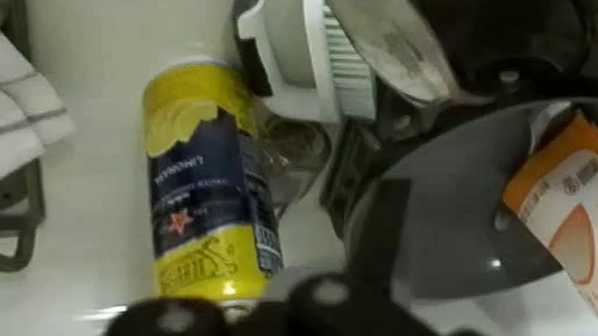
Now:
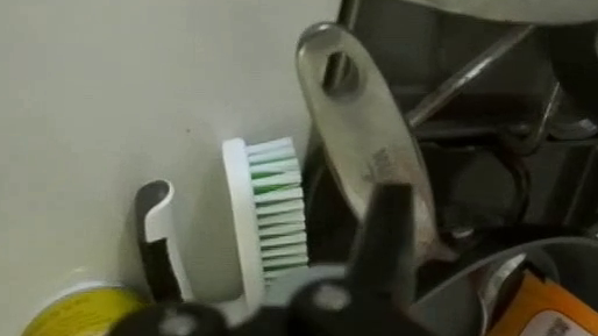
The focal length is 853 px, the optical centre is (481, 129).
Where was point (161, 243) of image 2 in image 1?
[251, 41]
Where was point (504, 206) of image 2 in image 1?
[571, 51]
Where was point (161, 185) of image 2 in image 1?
out of view
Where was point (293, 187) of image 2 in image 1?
hidden
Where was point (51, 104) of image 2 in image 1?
out of view
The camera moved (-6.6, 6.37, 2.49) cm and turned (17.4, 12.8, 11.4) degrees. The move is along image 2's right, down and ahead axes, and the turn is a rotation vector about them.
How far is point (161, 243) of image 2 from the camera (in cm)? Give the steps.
Same point in image 1: (251, 41)
Lens distortion: small
Without the rotation = (251, 41) rotated by (-17.4, -12.8, -11.4) degrees = (33, 381)
Disparity in y = 381 - 243 = 138 px
Pixels from centre = 381 - 129 = 252 px
Depth = (focal length * move down - pixels from centre * move ahead) / disparity = (853 * 6.37 - 252 * 2.49) / 138 = (5433.61 - 627.48) / 138 = 4806.13 / 138 = 34.8 cm
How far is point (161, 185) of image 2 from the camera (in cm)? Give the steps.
Same point in image 1: out of view, so can't triangulate
Depth by eye ≈ 35.2 cm
